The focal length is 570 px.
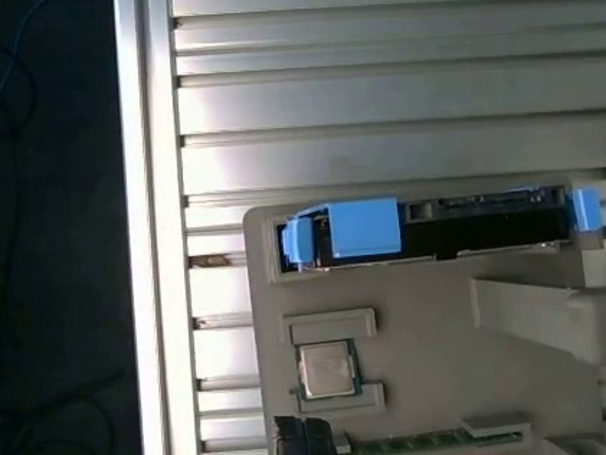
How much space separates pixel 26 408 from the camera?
3.723ft

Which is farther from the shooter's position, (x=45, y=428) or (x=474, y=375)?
(x=45, y=428)

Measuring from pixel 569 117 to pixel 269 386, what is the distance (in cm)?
26.8

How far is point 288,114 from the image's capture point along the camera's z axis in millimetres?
377

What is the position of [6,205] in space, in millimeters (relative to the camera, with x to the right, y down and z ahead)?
(-617, -47, 1139)

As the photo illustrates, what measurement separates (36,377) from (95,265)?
261 mm

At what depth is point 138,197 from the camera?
0.365 metres

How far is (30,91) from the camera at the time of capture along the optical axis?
3.784ft

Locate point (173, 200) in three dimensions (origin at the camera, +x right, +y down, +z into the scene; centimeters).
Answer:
(-8.5, -1.8, 36.8)

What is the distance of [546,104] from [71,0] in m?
1.092

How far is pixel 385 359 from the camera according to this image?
1.210 feet

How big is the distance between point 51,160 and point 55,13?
31.4cm

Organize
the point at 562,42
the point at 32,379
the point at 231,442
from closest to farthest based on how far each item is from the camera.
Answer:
the point at 231,442, the point at 562,42, the point at 32,379

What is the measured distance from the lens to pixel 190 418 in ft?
1.196

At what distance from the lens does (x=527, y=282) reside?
381mm

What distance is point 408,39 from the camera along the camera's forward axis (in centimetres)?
38.6

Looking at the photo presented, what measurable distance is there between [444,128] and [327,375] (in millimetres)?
178

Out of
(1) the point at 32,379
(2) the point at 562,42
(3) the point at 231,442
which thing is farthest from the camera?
(1) the point at 32,379

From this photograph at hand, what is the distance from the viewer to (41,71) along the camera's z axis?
115.7cm

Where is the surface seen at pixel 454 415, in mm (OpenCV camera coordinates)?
(96, 120, 372)

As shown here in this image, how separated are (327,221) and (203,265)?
0.559 feet

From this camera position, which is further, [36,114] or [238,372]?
[36,114]
